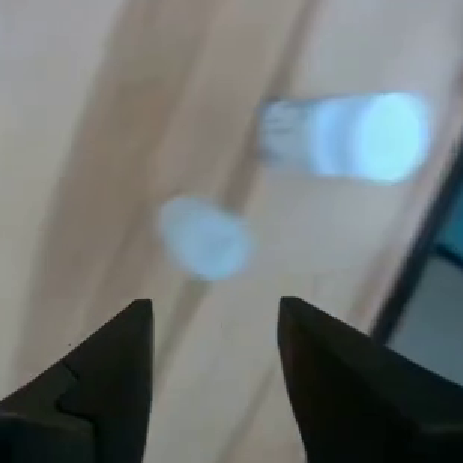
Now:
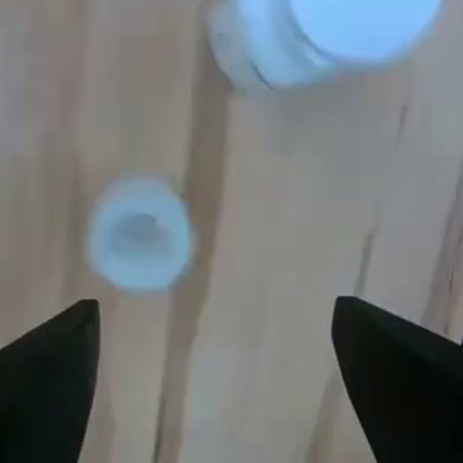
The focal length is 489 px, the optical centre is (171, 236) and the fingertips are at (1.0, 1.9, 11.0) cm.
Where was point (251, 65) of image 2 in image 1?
[305, 157]
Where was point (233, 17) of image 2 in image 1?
[299, 125]
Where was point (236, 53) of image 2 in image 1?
[290, 142]
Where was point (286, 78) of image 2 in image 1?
[327, 173]
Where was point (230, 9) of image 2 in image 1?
[293, 117]
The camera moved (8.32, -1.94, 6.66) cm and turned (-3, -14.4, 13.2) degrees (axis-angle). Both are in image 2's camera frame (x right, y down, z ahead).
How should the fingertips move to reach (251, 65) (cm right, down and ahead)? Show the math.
Same point in image 1: (305, 157)
Lens distortion: small
Corrected for the turn = (305, 157) rotated by (3, 14.4, -13.2) degrees = (423, 74)
Parallax in x = 423 - 251 = 172 px
Pixels from centre = 423 - 171 = 252 px
Depth = (focal length * move right - pixels from centre * move ahead) / parallax = (489 * 8.32 - 252 * 6.66) / 172 = (4068.48 - 1678.32) / 172 = 2390.16 / 172 = 13.9 cm
Right of the camera = (x - centre x) * depth / focal length = (251 - 171) * 13.9 / 489 = 2.3 cm
Down from the camera = (y - centre y) * depth / focal length = (65 - 236) * 13.9 / 489 = -4.9 cm
Offset = (right, down, depth) - fingertips = (2.3, -4.9, 13.9) - (1.0, 1.9, 11.0) = (1.3, -6.8, 2.9) cm
Between the fingers? no
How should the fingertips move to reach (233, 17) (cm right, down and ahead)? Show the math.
Same point in image 1: (299, 125)
Lens distortion: small
Corrected for the turn = (299, 125) rotated by (3, 14.4, -13.2) degrees = (408, 41)
Parallax in x = 408 - 233 = 175 px
Pixels from centre = 408 - 171 = 237 px
Depth = (focal length * move right - pixels from centre * move ahead) / parallax = (489 * 8.32 - 237 * 6.66) / 175 = (4068.48 - 1578.42) / 175 = 2490.06 / 175 = 14.2 cm
Right of the camera = (x - centre x) * depth / focal length = (233 - 171) * 14.2 / 489 = 1.8 cm
Down from the camera = (y - centre y) * depth / focal length = (17 - 236) * 14.2 / 489 = -6.4 cm
Offset = (right, down, depth) - fingertips = (1.8, -6.4, 14.2) - (1.0, 1.9, 11.0) = (0.8, -8.3, 3.2) cm
Between the fingers? no
